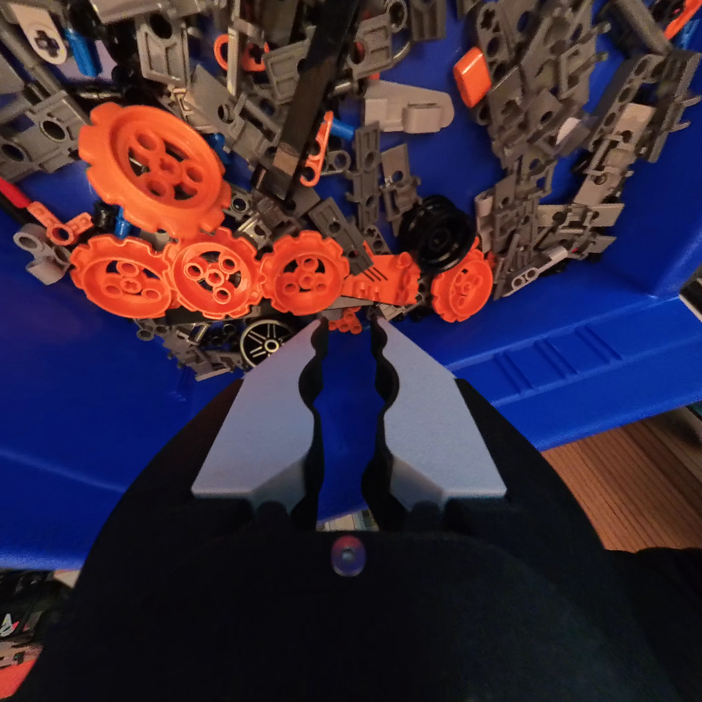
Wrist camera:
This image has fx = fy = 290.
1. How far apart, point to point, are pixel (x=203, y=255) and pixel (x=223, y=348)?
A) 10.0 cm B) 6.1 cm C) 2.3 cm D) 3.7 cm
B
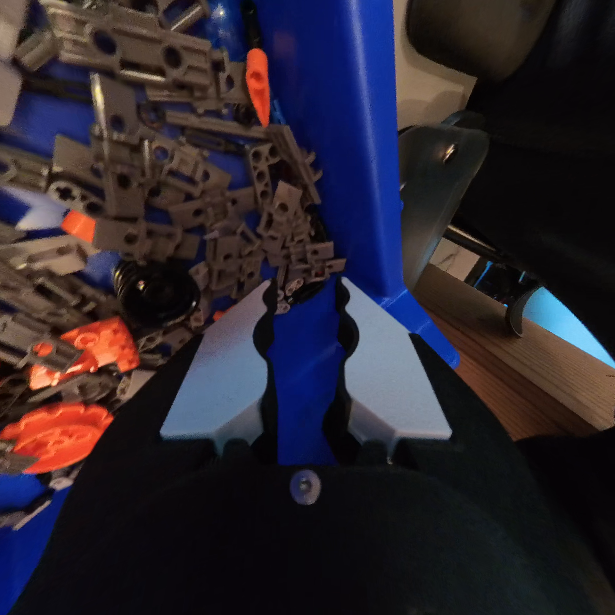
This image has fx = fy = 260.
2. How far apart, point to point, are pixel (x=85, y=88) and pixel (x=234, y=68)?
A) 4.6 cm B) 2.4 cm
A
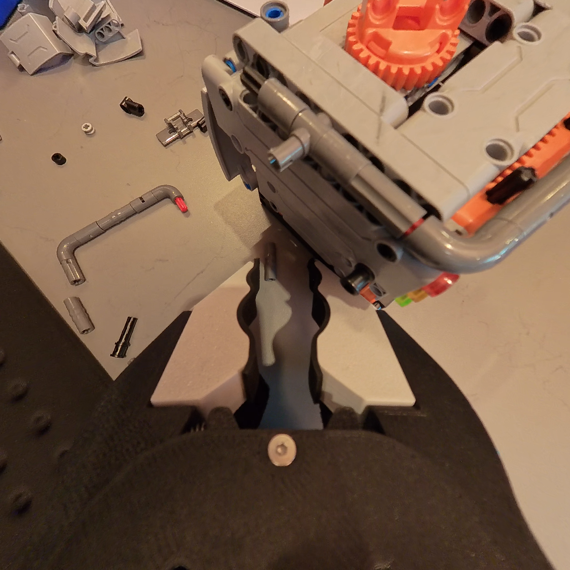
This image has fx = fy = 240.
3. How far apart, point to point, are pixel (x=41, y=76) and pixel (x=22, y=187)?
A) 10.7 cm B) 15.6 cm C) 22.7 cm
A
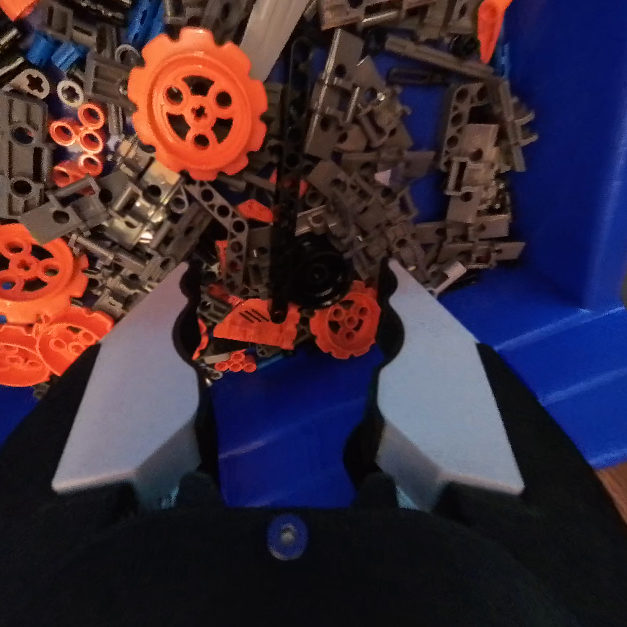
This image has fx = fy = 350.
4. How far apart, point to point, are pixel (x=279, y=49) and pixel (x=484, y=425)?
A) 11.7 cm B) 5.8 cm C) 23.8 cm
A
